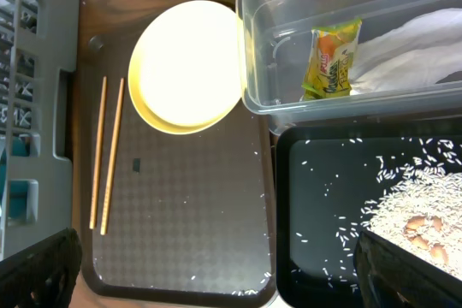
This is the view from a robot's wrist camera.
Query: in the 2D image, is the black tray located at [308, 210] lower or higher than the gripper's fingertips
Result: higher
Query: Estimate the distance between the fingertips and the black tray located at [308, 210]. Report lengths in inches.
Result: 9.8 in
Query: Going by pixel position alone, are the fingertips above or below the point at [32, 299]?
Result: above
